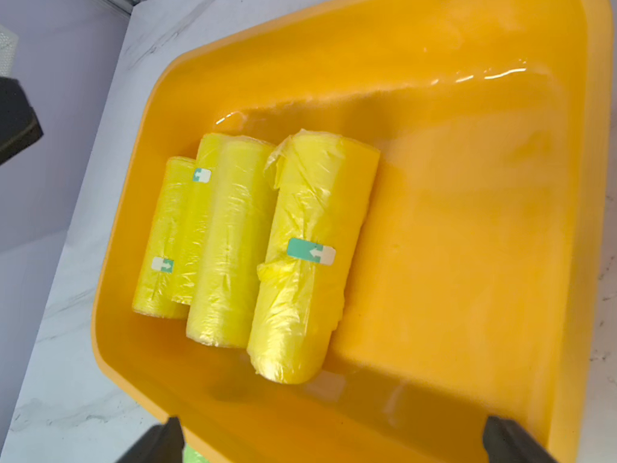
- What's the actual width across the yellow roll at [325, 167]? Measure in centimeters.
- 5.1 centimeters
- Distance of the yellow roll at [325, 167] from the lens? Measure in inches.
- 9.6 inches
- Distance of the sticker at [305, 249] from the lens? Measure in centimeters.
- 23.7 centimeters
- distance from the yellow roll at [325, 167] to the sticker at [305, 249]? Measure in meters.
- 0.047 meters
